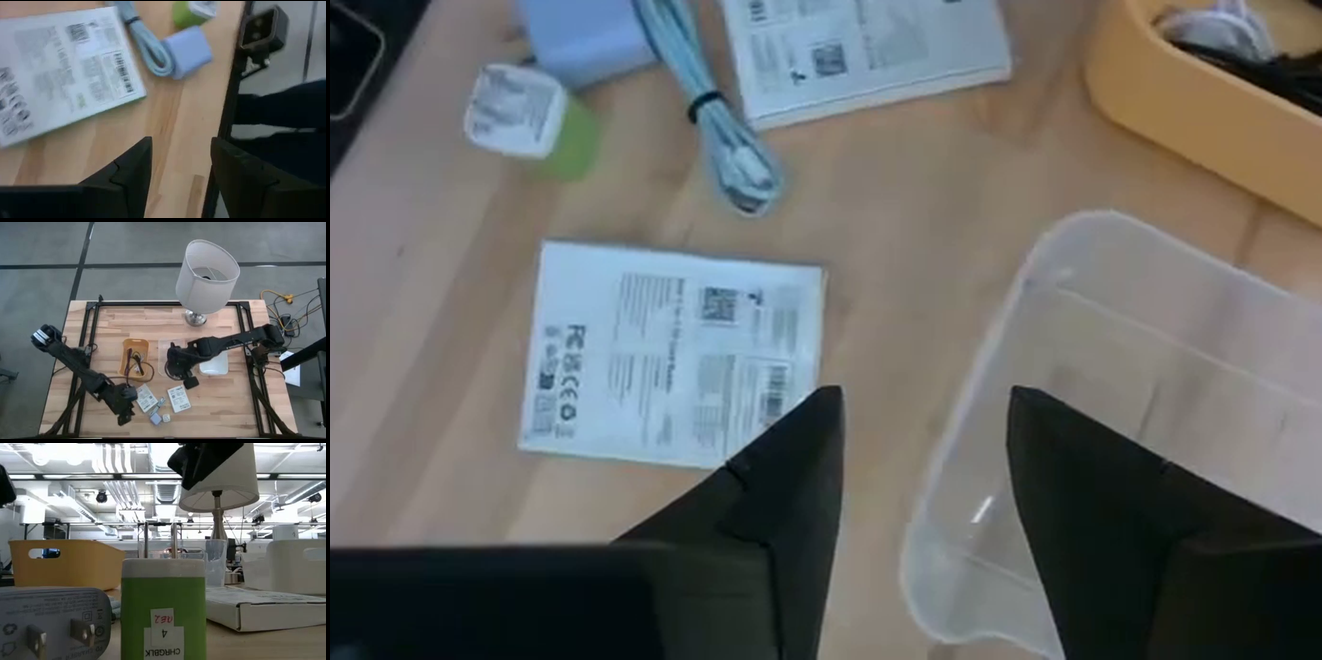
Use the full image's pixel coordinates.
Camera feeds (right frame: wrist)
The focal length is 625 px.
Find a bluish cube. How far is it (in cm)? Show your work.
Position in the image: (589, 20)
Opposite edges: (529, 43), (634, 10)
Apparent size = √((634 − 529)² + (43 − 10)²) = 110 px
Physical size ≈ 4.1 cm
Distance = focal length × physical size / apparent size = 625 × 4.1 / 110 = 23.3 cm
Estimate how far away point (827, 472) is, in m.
0.082
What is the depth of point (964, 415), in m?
0.251
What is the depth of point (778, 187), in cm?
24.6
